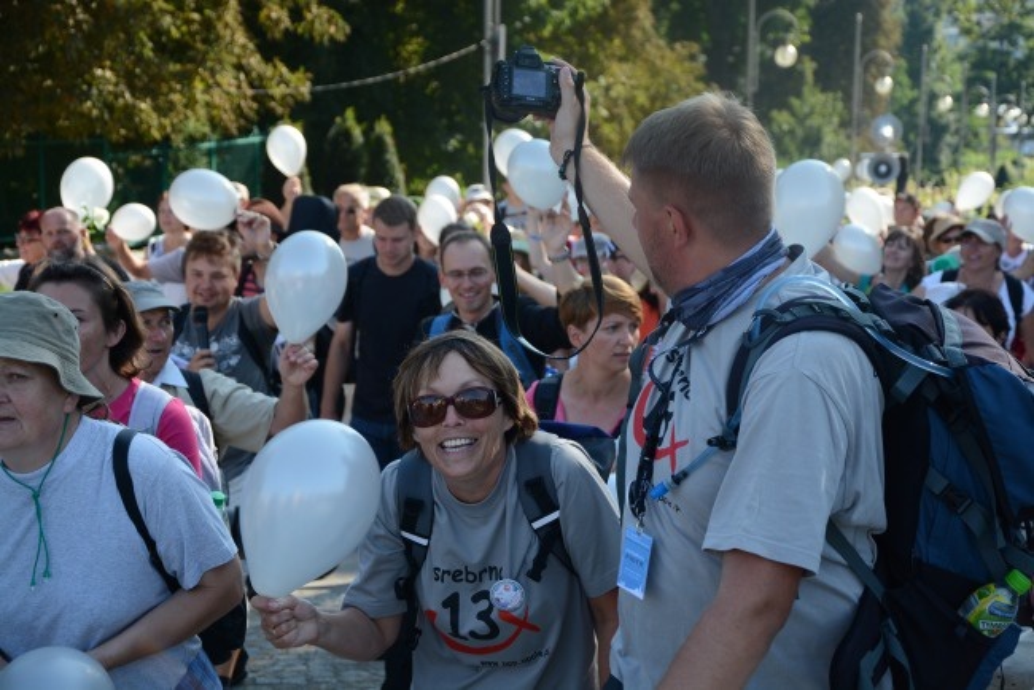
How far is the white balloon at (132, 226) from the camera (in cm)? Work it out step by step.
Edge pixels: (147, 206), (119, 238)
Real size ~ 30.0 cm
Size in pixels = sqrt((147 - 119)**2 + (238 - 206)**2) = 43 px
Focal length ~ 1510 px
Distance from the camera = focal length * real size / size in pixels = 1510 * 30.0 / 43 = 1053.5 cm
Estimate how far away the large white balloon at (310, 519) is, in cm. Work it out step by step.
Edge pixels: (306, 420), (306, 584)
Real size ~ 34.9 cm
Size in pixels = 584 - 420 = 164 px
Distance from the camera = focal length * real size / size in pixels = 1510 * 34.9 / 164 = 321.3 cm
